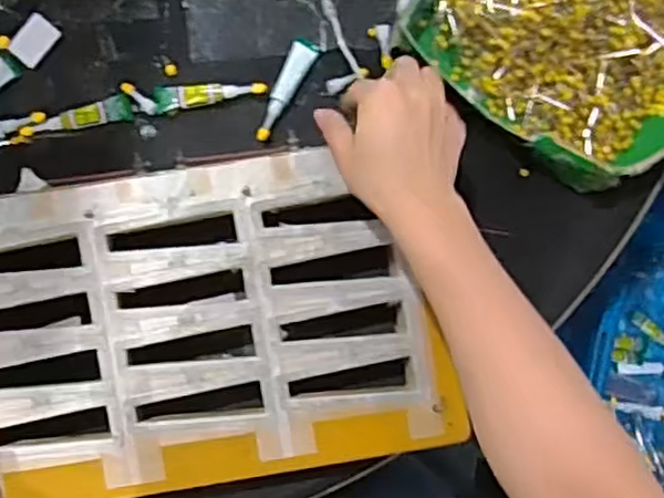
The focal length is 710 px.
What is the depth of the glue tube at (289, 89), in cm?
54.2
